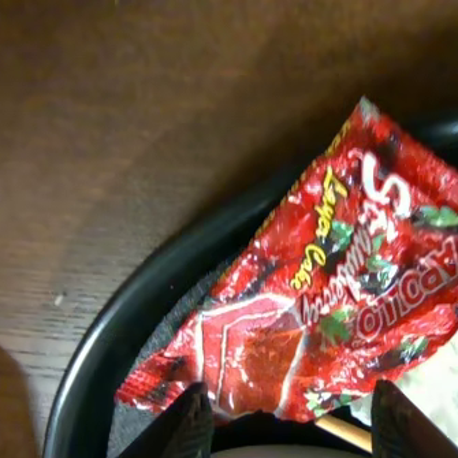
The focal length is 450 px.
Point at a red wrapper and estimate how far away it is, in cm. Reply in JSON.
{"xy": [383, 253], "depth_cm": 11.2}
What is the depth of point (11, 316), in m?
0.176
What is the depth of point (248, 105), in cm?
13.6
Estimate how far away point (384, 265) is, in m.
0.113
